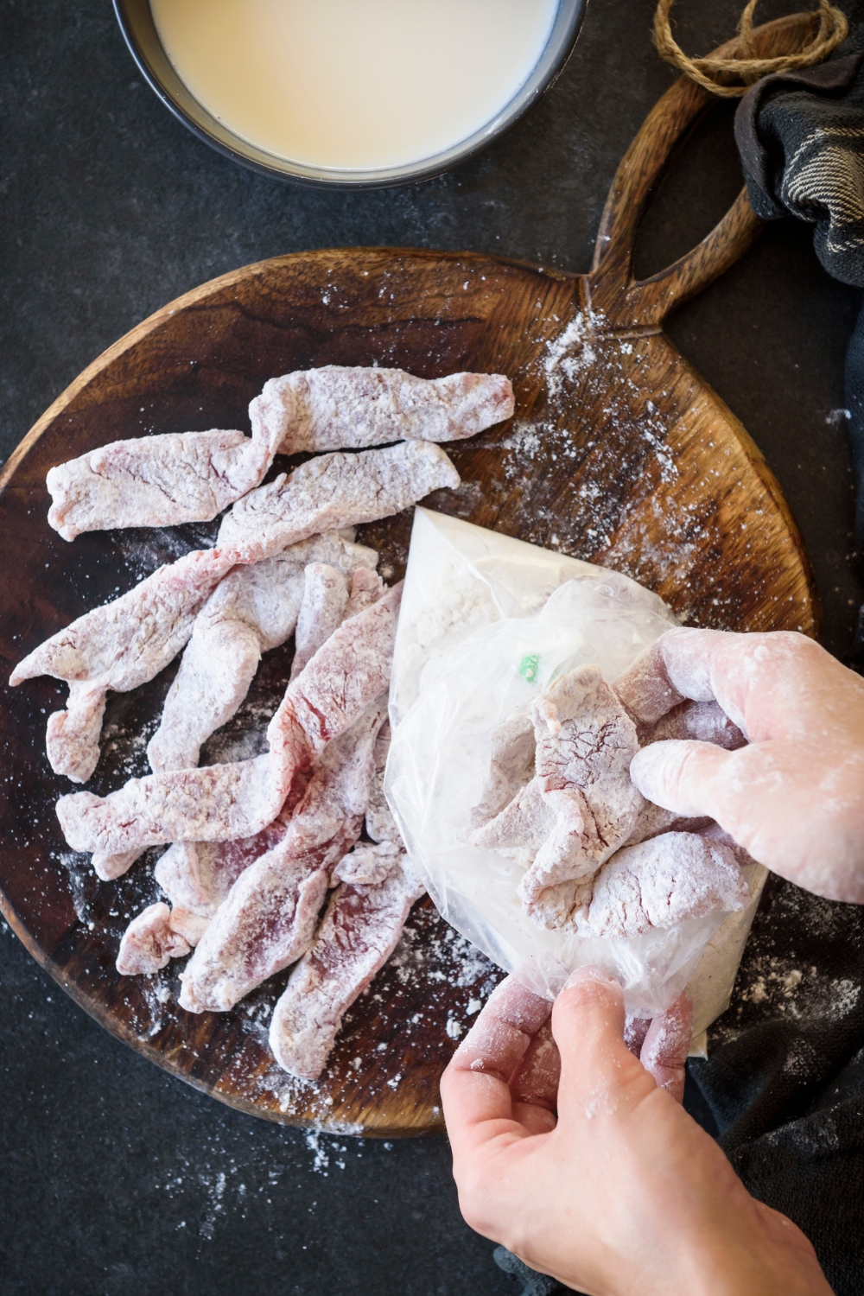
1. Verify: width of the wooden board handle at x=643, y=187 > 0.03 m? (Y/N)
Y
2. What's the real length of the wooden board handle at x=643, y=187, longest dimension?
approx. 0.136 m
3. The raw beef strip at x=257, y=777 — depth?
approx. 0.469 m
